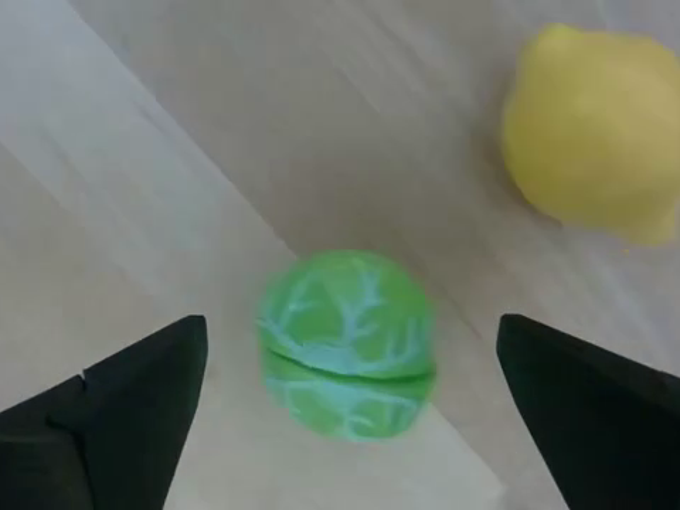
Split the photo with one vertical cut so the green round produce seen at (347, 310) and the yellow lemon seen at (605, 114) land in different parts: is the yellow lemon seen at (605, 114) in the right or left part? Format: JSON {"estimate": "right"}
If you're looking at the yellow lemon seen at (605, 114) in the image and want to look at the green round produce seen at (347, 310) next, which way do you shift your gaze, right or left? Format: JSON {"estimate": "left"}
